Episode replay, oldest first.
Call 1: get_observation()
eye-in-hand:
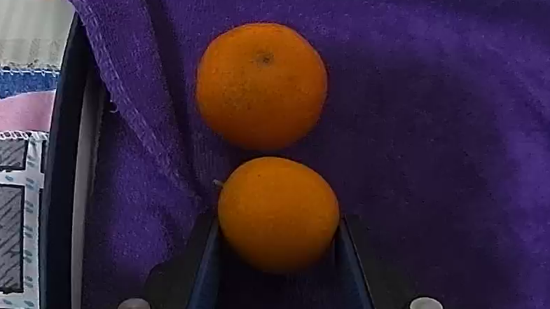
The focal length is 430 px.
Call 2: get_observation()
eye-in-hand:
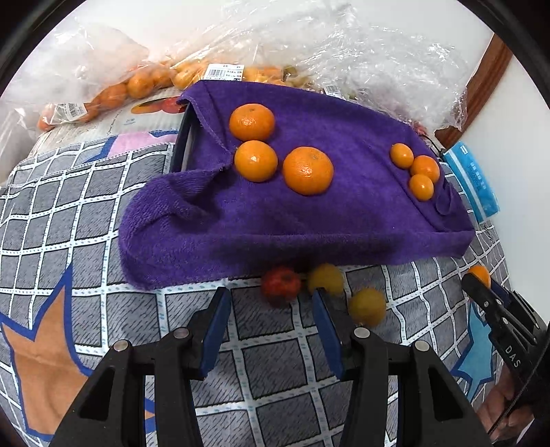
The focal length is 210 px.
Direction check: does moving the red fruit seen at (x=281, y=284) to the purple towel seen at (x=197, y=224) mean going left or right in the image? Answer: left
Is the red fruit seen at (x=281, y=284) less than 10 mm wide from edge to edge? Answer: No.
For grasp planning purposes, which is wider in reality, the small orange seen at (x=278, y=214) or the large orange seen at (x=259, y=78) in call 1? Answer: large orange
